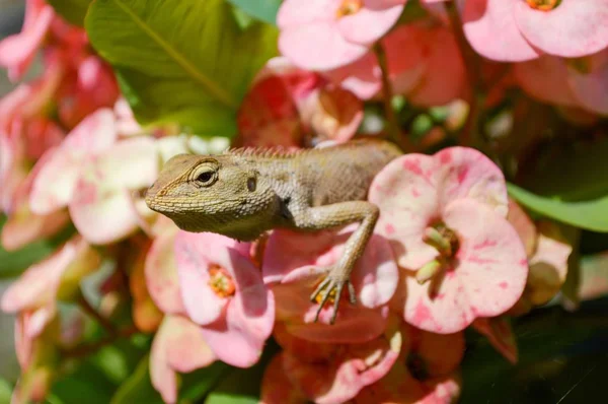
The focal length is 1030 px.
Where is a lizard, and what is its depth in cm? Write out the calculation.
Location: (279, 197)
Edge pixels: (149, 189), (378, 209)
Span in pixels = √((378 − 149)² + (209 − 189)²) = 230 px
Physical span ≈ 4.6 cm
Depth = focal length × physical span / span in pixels = 1030 × 4.6 / 230 = 20.6 cm
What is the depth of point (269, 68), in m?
0.242
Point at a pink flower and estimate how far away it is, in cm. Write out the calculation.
Location: (450, 239)
Edge pixels: (426, 155), (472, 320)
Span in pixels = √((472 − 426)² + (320 − 155)²) = 171 px
Physical span ≈ 3.4 cm
Depth = focal length × physical span / span in pixels = 1030 × 3.4 / 171 = 20.5 cm
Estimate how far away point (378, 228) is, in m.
0.208
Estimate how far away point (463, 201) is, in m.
0.205
